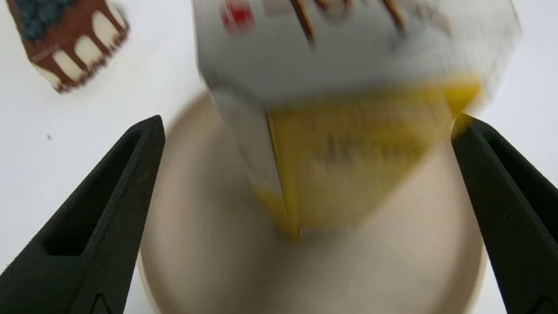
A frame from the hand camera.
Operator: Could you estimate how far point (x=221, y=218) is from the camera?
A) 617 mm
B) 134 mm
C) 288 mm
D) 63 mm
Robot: C
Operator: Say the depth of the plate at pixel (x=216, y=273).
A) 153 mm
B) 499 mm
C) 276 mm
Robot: C
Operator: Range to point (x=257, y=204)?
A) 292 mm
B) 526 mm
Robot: A
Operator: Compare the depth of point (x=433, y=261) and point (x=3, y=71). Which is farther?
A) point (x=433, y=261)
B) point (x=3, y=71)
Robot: B
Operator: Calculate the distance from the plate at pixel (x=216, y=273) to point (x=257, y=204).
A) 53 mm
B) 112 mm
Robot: A
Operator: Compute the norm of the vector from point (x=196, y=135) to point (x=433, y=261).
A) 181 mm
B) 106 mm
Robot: A
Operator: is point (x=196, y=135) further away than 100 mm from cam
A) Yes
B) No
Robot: A
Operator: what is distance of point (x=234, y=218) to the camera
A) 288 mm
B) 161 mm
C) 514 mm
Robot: A
